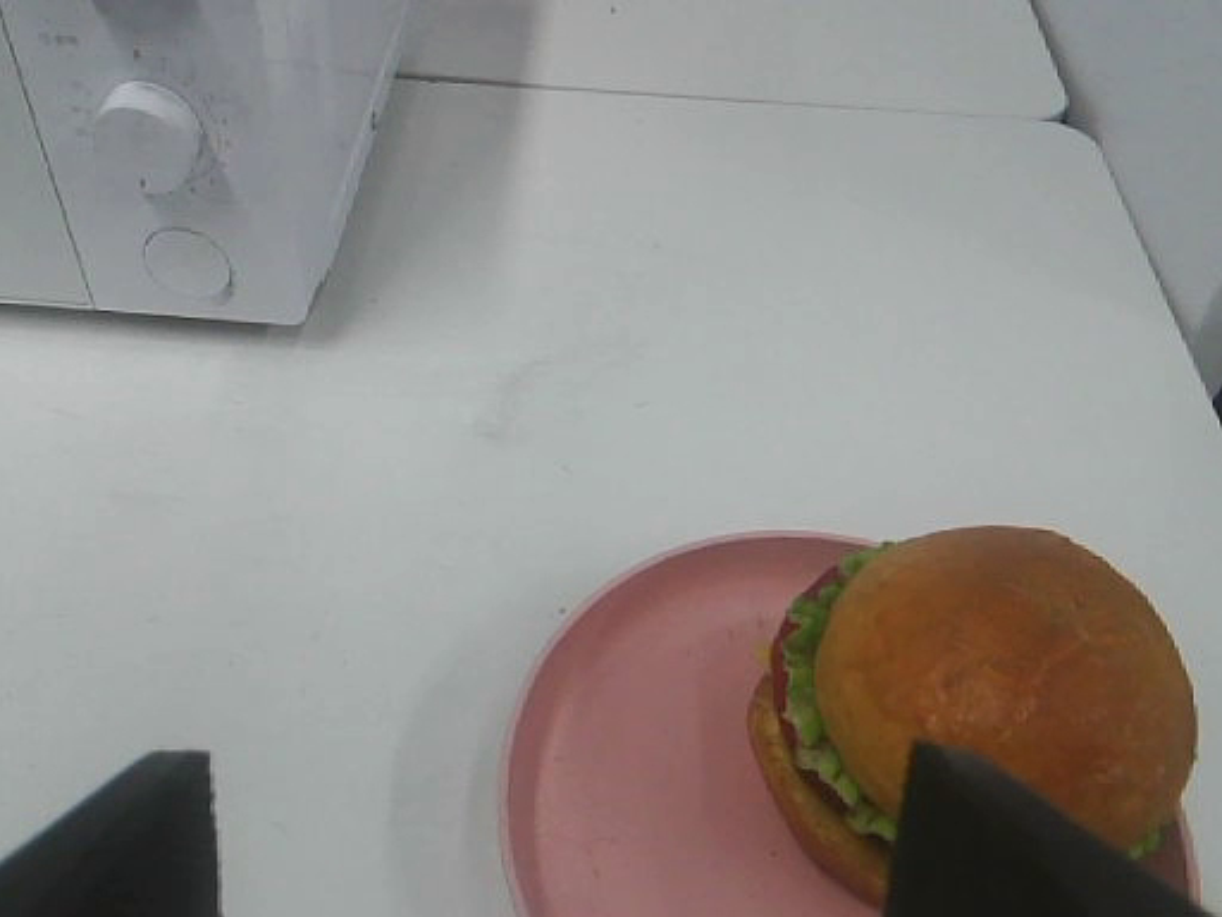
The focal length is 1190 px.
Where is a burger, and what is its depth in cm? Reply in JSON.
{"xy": [974, 693], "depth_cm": 30.3}
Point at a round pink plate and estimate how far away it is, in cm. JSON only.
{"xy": [628, 887], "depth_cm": 36.7}
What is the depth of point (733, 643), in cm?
42.8
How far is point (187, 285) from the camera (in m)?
0.509
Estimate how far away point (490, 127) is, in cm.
66.5
